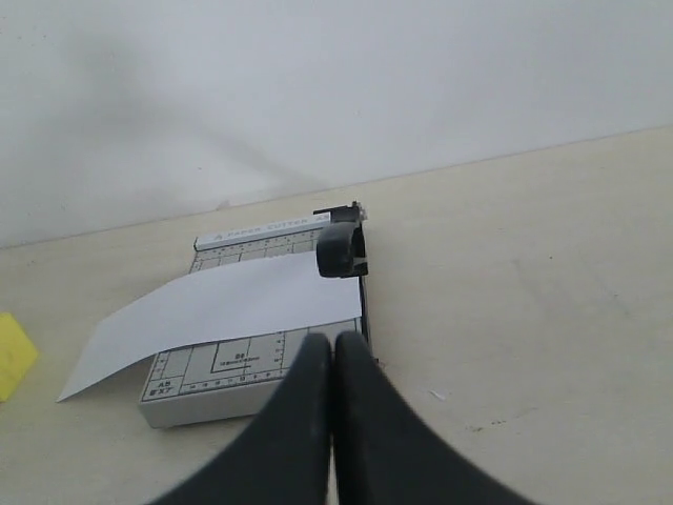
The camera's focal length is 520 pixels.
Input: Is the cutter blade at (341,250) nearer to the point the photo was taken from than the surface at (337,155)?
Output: Yes
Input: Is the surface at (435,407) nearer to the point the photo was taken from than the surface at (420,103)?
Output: Yes
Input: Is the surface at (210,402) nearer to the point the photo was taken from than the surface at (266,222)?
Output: Yes
